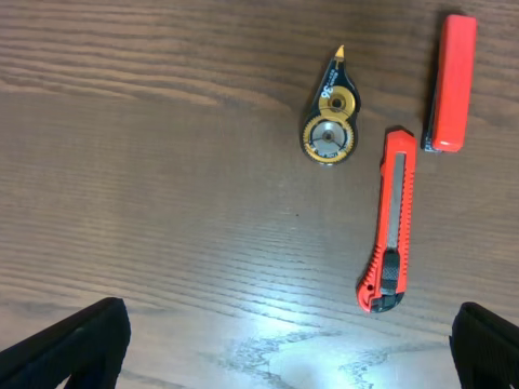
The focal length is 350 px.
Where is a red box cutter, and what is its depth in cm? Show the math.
Position in the image: (383, 282)
Opposite edges: (377, 311), (411, 135)
Size in pixels = sqrt((411 - 377)^2 + (311 - 135)^2) = 179 px
Physical size ≈ 14.5 cm
Depth = focal length * physical size / size in pixels = 350 * 14.5 / 179 = 28.4 cm
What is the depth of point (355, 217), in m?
0.29
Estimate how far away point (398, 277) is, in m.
0.28
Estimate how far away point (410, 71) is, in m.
0.29
